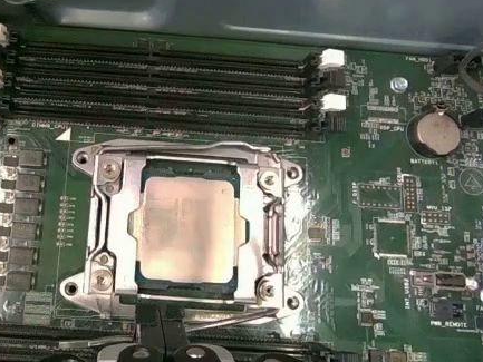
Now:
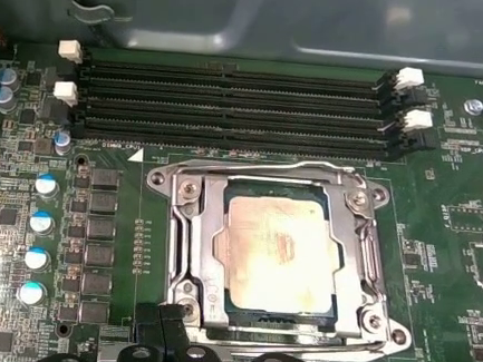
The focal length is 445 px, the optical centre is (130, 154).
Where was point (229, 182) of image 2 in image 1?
[148, 162]
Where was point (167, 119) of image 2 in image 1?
[94, 99]
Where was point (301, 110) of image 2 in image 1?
[226, 89]
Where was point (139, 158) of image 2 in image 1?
[67, 138]
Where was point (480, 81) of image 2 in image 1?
[410, 57]
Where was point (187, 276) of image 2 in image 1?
[104, 249]
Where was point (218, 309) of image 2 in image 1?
[129, 278]
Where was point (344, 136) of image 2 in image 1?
[266, 115]
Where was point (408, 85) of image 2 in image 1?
[329, 67]
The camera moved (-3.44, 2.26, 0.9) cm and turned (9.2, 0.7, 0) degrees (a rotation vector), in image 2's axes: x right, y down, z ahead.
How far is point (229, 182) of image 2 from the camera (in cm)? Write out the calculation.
In image 1: (148, 162)
Lens distortion: small
With the camera's turn undone = (148, 162) rotated by (-9.2, -0.7, 0) degrees = (143, 234)
Disparity in x = 143 − 229 = -86 px
Pixels from centre = 143 − 130 = 13 px
Depth = (focal length × move right − pixels from centre × move ahead) / disparity = (445 × (-3.44) − 13 × 0.9) / (-86) = (-1530.8 − 11.7) / (-86) = -1542.5 / (-86) = 17.9 cm
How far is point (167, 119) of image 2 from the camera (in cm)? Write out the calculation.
In image 1: (94, 99)
Lens distortion: small
With the camera's turn undone = (94, 99) rotated by (-9.2, -0.7, 0) degrees = (89, 171)
Disparity in x = 89 − 167 = -78 px
Pixels from centre = 89 − 130 = -41 px
Depth = (focal length × move right − pixels from centre × move ahead) / disparity = (445 × (-3.44) − (-41) × 0.9) / (-78) = (-1530.8 − (-36.9)) / (-78) = -1493.9 / (-78) = 19.2 cm
